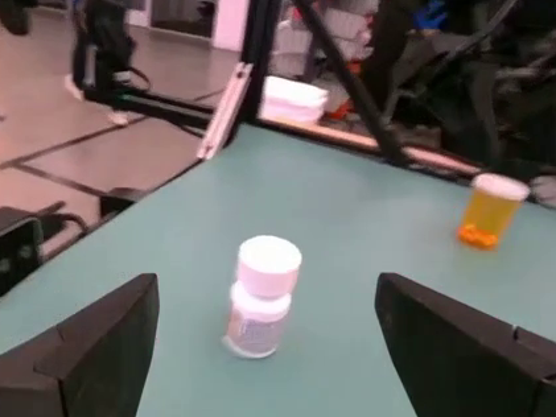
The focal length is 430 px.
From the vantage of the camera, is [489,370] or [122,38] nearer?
[489,370]

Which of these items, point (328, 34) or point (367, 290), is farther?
point (328, 34)

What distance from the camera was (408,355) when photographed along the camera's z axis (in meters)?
0.094

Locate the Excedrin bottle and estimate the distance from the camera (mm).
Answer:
[263, 297], 236 mm

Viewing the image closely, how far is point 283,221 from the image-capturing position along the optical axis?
1.371 feet

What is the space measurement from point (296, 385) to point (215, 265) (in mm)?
118

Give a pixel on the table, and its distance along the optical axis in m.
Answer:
(118, 260), 0.304 m

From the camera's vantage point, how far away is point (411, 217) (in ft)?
1.595

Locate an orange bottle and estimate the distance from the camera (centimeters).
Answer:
(490, 211), 43.9 centimeters

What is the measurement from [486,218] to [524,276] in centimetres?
6.2

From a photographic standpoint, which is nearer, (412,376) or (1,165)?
(412,376)

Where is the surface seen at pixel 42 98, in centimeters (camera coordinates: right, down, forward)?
(-184.8, -87.1, 316.5)

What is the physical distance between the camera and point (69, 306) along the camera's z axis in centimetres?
25.1

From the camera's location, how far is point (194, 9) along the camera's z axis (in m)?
4.669

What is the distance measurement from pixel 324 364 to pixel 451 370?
0.637 feet

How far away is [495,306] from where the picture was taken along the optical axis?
36.2cm

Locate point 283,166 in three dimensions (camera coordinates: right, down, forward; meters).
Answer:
(0.005, -0.052, 0.545)

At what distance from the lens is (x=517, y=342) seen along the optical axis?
0.237ft

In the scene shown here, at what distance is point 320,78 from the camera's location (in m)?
2.662

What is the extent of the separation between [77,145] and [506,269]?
2.629 metres
